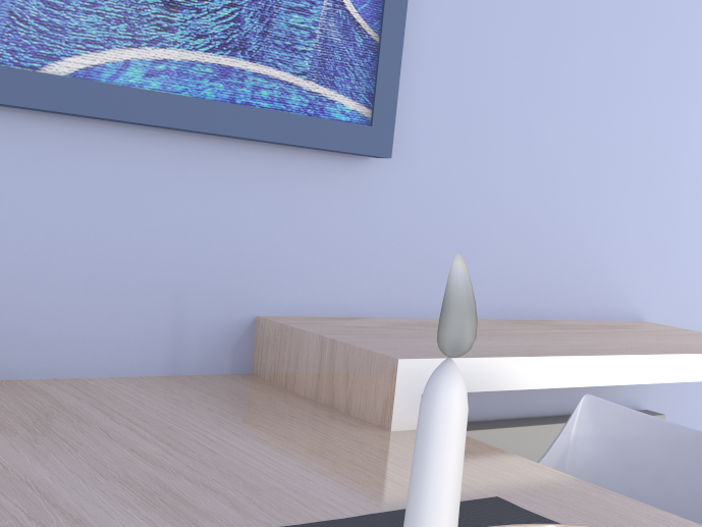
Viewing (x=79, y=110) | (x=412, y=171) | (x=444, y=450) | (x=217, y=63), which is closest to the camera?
(x=444, y=450)

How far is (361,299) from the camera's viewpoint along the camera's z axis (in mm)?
2019

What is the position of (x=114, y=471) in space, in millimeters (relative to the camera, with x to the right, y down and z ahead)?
(-300, 264, 1127)

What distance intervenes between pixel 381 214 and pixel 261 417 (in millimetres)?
679

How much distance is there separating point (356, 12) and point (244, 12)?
0.26 metres

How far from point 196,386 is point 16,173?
50 cm

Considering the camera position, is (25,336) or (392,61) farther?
(392,61)

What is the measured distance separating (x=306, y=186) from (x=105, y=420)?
726 mm

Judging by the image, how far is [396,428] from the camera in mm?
1509

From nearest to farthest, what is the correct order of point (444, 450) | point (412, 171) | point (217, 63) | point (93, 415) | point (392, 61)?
point (444, 450) → point (93, 415) → point (217, 63) → point (392, 61) → point (412, 171)

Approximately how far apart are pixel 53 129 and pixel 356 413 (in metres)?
0.73

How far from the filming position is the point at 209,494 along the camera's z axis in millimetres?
1080

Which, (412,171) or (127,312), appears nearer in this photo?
(127,312)

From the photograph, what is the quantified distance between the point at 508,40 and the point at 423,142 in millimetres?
356

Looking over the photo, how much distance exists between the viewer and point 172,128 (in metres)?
1.66

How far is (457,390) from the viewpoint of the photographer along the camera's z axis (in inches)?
12.0

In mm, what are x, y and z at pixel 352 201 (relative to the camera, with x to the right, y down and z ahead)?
(1, -135, 1976)

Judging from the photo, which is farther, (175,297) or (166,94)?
(175,297)

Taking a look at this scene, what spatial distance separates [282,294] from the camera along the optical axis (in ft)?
6.22

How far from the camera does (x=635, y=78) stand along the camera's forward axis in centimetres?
250

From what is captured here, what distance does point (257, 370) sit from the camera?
72.9 inches

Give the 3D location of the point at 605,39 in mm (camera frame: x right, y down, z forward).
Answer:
(659, -582, 2406)

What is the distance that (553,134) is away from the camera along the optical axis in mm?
2330
